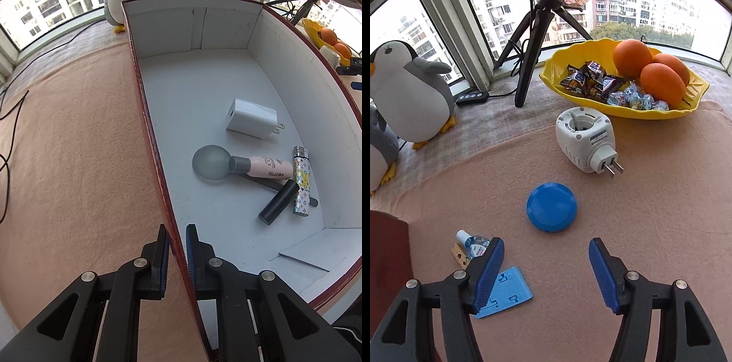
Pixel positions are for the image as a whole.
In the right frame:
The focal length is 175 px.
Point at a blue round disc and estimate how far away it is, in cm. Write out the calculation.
Pixel: (551, 207)
Endpoints: (527, 199), (575, 215)
Size in pixels = sqrt((575 - 527)^2 + (215 - 199)^2) = 51 px
True size: about 5.1 cm
Distance from the camera = focal length * true size / size in pixels = 175 * 5.1 / 51 = 17.5 cm
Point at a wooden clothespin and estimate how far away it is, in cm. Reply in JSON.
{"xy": [459, 254], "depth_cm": 17.0}
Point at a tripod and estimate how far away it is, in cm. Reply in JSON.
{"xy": [529, 50], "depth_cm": 17.8}
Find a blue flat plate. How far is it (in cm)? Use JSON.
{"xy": [507, 293], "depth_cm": 15.3}
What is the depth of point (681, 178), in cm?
16.8
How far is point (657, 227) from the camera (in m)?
0.16
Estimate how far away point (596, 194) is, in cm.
18.0
